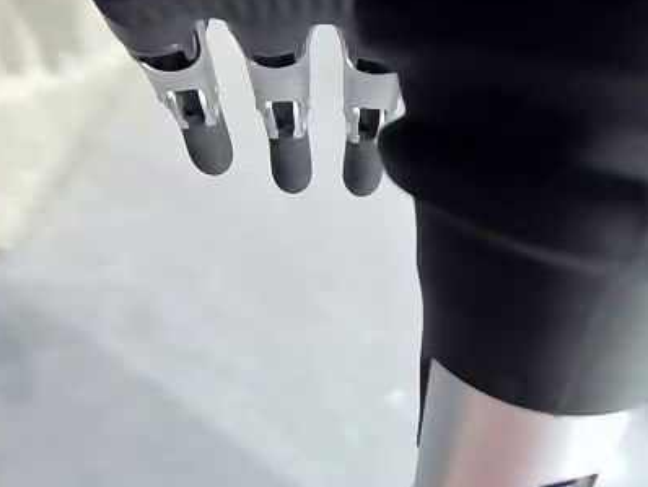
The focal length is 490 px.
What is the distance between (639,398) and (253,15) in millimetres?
84

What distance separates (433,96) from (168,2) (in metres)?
0.054

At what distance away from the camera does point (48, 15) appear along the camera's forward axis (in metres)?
0.201

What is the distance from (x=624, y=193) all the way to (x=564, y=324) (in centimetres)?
1.7

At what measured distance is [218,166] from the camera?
17.7 centimetres

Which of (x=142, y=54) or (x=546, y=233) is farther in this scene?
(x=142, y=54)

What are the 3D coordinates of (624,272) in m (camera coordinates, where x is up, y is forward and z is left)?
(-0.003, 0.053, -0.035)

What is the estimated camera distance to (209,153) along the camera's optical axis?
0.558 ft

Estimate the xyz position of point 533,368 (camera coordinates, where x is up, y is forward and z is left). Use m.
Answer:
(-0.016, 0.060, -0.027)

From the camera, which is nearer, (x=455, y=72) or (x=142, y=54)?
(x=455, y=72)

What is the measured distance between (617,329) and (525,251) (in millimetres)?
17

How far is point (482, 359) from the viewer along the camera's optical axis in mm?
63

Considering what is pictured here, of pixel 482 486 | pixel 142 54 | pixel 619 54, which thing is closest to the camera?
pixel 619 54

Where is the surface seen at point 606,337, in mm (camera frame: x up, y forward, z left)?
(-12, 58, -35)

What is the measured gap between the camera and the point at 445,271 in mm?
64

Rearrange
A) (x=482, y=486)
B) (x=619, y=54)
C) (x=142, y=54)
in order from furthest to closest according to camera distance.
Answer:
1. (x=142, y=54)
2. (x=482, y=486)
3. (x=619, y=54)

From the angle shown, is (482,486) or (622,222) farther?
(482,486)

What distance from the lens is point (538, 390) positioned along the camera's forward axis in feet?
0.202

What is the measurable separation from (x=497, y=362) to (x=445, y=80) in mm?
36

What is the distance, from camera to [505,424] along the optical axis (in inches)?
2.58

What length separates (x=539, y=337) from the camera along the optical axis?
0.190 ft

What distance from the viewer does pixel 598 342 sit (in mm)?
58

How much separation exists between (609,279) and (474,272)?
15mm
